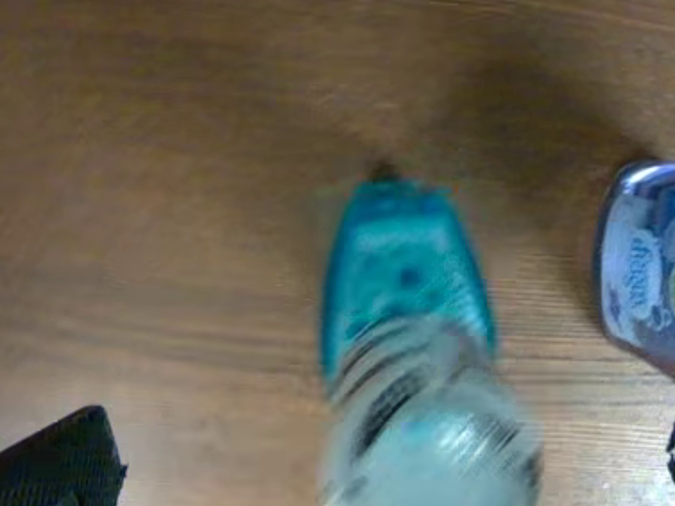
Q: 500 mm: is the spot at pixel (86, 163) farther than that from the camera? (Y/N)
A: N
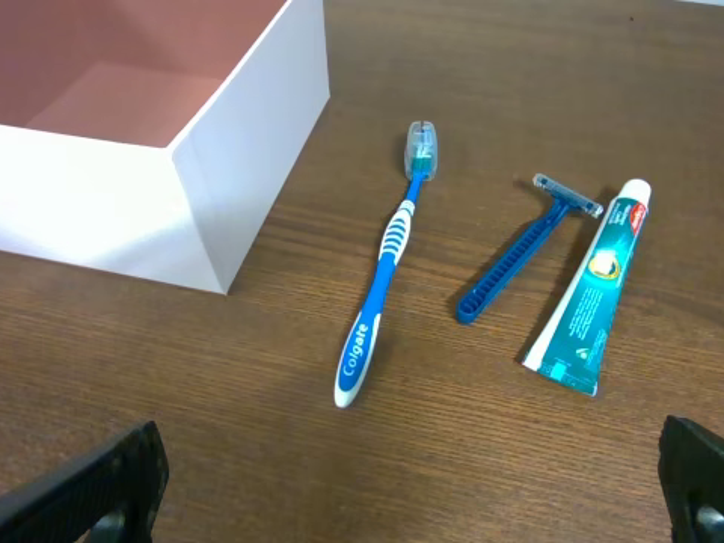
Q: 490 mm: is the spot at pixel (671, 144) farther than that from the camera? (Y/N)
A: N
